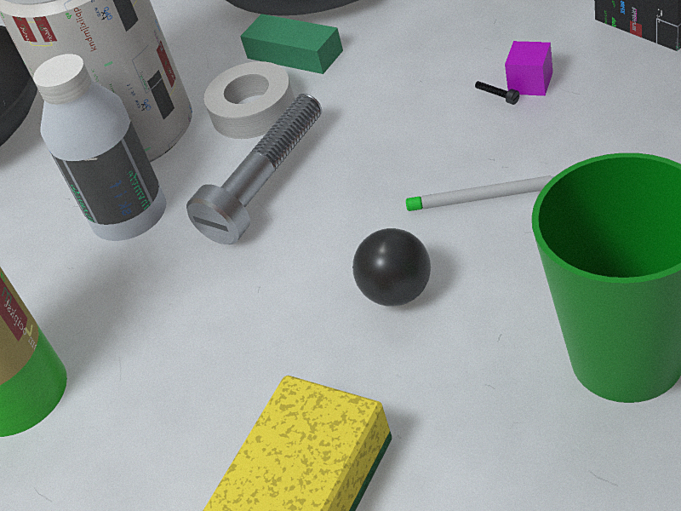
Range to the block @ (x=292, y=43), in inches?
29.5
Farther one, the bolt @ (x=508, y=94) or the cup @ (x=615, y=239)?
bolt
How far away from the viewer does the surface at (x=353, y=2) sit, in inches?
30.6
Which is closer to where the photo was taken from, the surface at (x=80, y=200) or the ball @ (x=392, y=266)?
ball @ (x=392, y=266)
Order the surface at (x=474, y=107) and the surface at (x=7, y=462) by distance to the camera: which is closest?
surface at (x=7, y=462)
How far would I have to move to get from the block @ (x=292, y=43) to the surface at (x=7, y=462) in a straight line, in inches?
13.6
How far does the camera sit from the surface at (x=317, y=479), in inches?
19.2
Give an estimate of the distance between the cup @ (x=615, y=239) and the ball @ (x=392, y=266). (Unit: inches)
4.6
